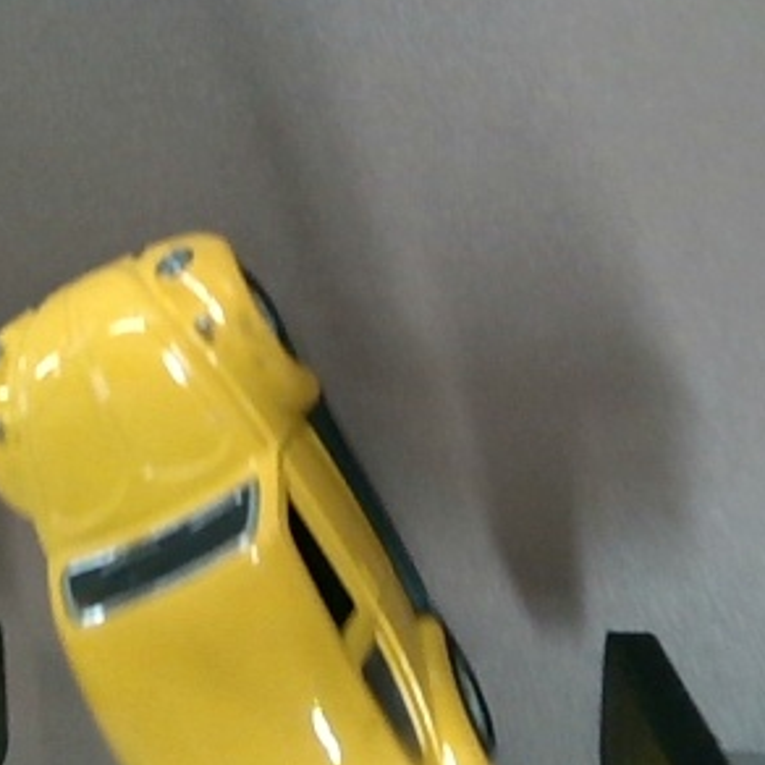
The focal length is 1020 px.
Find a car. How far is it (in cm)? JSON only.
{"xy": [284, 692], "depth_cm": 13.3}
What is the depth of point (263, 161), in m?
0.15
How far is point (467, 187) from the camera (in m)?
0.15
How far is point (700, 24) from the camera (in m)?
0.15
